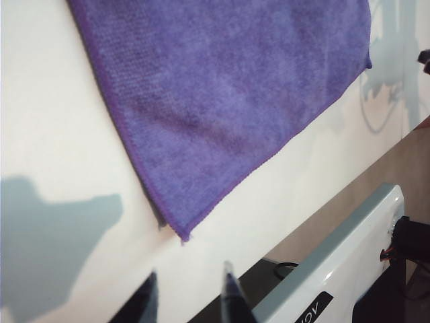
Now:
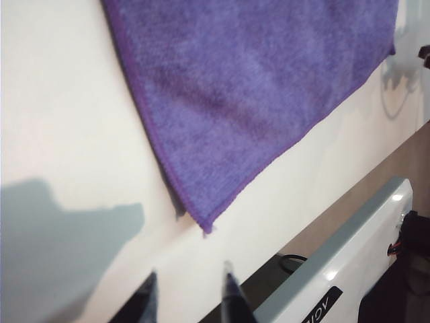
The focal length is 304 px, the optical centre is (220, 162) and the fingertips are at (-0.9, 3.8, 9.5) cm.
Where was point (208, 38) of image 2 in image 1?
[180, 68]
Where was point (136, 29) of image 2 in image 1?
[114, 65]
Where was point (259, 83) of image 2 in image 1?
[232, 104]
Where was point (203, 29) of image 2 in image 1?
[175, 62]
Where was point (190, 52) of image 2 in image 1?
[163, 82]
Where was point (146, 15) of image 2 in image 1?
[122, 53]
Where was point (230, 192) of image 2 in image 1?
[208, 203]
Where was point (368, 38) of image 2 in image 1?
[341, 55]
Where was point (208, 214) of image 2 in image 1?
[186, 224]
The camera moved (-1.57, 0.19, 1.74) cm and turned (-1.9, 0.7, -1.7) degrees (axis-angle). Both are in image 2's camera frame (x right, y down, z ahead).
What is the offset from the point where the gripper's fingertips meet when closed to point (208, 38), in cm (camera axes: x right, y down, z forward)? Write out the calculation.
In image 1: (180, 68)
Lens distortion: small
Corrected for the turn = (180, 68) rotated by (1.9, -0.7, 1.7) degrees = (179, 55)
Disparity in x = 179 - 208 = -29 px
Pixels from centre = 179 - 220 = -41 px
Depth = (focal length * move right - pixels from centre * move ahead) / disparity = (304 * (-1.57) - (-41) * 1.74) / (-29) = (-477.28 - (-71.34)) / (-29) = -405.94 / (-29) = 14.0 cm
Right of the camera = (x - centre x) * depth / focal length = (208 - 220) * 14.0 / 304 = -0.6 cm
Down from the camera = (y - centre y) * depth / focal length = (38 - 162) * 14.0 / 304 = -5.7 cm
Offset = (right, down, depth) - fingertips = (-0.6, -5.7, 14.0) - (-0.9, 3.8, 9.5) = (0.3, -9.5, 4.5) cm
Between the fingers? no
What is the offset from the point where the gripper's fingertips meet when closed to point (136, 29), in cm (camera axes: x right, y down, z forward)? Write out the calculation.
In image 1: (114, 65)
Lens distortion: small
Corrected for the turn = (114, 65) rotated by (1.9, -0.7, 1.7) degrees = (112, 50)
Disparity in x = 112 - 136 = -24 px
Pixels from centre = 112 - 220 = -108 px
Depth = (focal length * move right - pixels from centre * move ahead) / disparity = (304 * (-1.57) - (-108) * 1.74) / (-24) = (-477.28 - (-187.92)) / (-24) = -289.36 / (-24) = 12.1 cm
Right of the camera = (x - centre x) * depth / focal length = (136 - 220) * 12.1 / 304 = -3.3 cm
Down from the camera = (y - centre y) * depth / focal length = (29 - 162) * 12.1 / 304 = -5.3 cm
Offset = (right, down, depth) - fingertips = (-3.3, -5.3, 12.1) - (-0.9, 3.8, 9.5) = (-2.4, -9.1, 2.6) cm
Between the fingers? no
